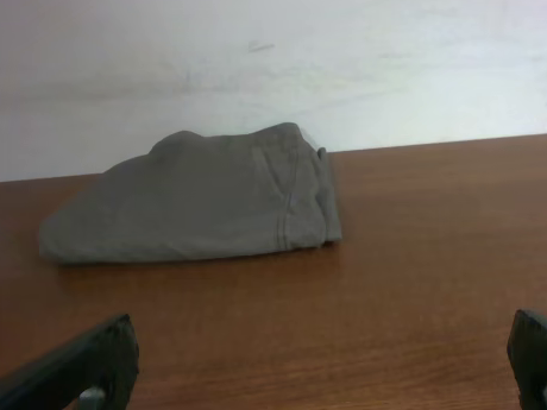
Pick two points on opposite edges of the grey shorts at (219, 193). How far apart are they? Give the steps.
Physical size ≈ 31.8 cm
Endpoints: (63, 206), (333, 184)
Apparent size = √((333 - 63)² + (206 - 184)²) = 271 px
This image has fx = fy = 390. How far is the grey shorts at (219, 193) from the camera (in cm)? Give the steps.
Depth = focal length × physical size / apparent size = 390 × 31.8 / 271 = 45.8 cm
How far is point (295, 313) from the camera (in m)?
0.335
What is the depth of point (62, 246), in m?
0.394
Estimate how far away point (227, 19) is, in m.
0.534
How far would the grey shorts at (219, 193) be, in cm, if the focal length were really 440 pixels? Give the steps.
Depth = focal length × physical size / apparent size = 440 × 31.8 / 271 = 51.6 cm
